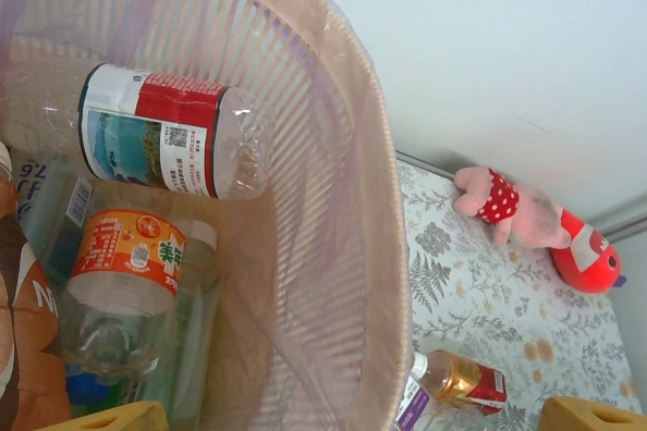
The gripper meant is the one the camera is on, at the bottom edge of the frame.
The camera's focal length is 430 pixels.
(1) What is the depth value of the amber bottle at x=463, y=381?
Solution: about 49.6cm
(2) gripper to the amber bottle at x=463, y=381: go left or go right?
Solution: right
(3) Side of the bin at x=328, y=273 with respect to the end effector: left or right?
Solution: left
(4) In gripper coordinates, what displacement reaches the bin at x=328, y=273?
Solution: 1.1cm left, 2.2cm down and 11.4cm forward
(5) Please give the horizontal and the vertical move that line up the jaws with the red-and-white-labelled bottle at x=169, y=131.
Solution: 8.9cm left and 4.0cm up
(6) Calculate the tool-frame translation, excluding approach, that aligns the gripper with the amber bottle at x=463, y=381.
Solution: 13.3cm right and 26.7cm down
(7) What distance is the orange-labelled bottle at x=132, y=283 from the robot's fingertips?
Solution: about 17.6cm
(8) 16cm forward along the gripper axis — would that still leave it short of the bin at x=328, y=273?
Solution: no
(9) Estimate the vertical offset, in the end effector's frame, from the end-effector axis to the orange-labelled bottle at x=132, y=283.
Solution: 3.6cm down
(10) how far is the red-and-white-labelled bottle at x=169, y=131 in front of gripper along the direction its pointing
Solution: about 14.5cm
